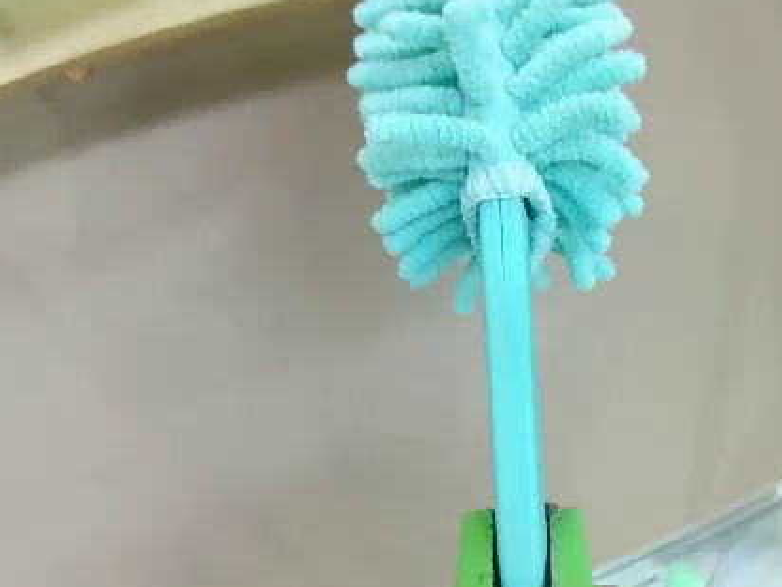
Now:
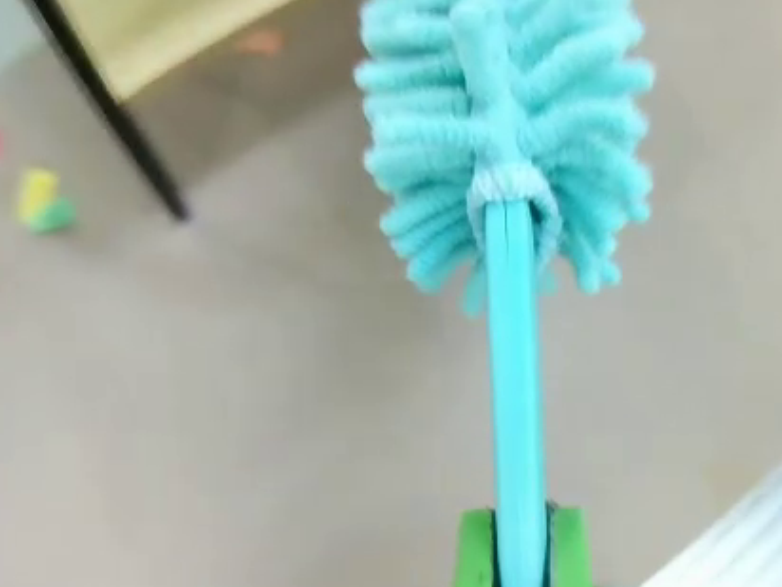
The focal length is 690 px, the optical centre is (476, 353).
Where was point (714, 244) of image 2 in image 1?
[434, 404]
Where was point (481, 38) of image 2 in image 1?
moved
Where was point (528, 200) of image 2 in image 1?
moved
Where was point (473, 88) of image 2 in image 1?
moved
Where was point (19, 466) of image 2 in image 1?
out of view
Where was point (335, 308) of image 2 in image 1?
[39, 355]
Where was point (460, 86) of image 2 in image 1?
moved
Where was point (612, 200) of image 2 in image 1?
moved
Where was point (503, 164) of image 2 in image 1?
moved
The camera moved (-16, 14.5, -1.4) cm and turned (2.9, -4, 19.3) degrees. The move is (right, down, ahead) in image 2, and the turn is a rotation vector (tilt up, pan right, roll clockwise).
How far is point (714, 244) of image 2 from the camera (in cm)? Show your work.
Match in image 1: (434, 404)
Lens distortion: too large to triangulate
Depth by eye ≈ 49.9 cm
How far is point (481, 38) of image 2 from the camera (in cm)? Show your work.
Match in image 1: it moved, so can't triangulate
Depth by eye ≈ 12.5 cm
